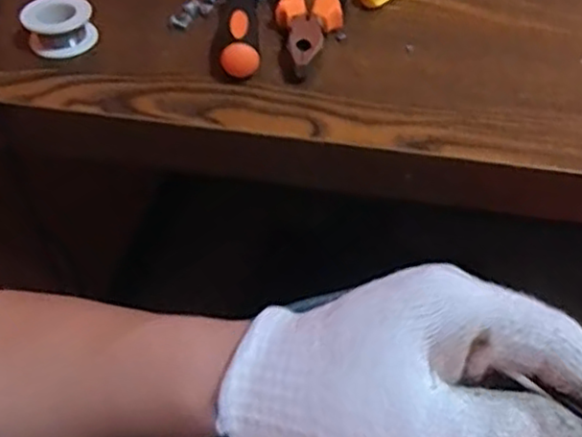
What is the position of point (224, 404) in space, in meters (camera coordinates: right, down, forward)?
(-0.025, 0.073, 0.282)

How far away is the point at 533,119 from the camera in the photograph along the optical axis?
0.42 metres

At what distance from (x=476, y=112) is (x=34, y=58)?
0.961 feet

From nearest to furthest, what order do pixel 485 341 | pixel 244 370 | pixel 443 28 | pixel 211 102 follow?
pixel 485 341, pixel 244 370, pixel 211 102, pixel 443 28

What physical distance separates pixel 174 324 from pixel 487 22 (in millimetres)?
324

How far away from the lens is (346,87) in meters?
0.45

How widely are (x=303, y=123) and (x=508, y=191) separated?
132 millimetres

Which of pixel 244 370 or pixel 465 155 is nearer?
pixel 244 370

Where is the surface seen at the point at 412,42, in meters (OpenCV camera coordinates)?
(0.085, -0.122, 0.473)

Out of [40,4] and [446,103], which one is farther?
[40,4]

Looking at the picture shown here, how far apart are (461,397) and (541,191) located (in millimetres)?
198

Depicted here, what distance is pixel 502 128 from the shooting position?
0.41 metres

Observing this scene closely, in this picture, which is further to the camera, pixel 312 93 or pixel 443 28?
pixel 443 28

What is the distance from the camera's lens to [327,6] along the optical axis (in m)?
0.47

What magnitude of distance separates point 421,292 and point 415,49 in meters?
0.25

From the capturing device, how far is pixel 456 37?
48.0cm

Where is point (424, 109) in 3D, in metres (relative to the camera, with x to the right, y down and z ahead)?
(0.083, -0.067, 0.426)

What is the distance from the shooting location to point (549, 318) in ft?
0.82

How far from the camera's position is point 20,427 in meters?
0.33

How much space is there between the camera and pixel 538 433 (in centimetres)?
24.4

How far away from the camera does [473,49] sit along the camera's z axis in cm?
47.1

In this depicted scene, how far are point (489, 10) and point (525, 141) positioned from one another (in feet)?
0.49

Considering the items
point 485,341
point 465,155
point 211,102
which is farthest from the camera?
point 211,102
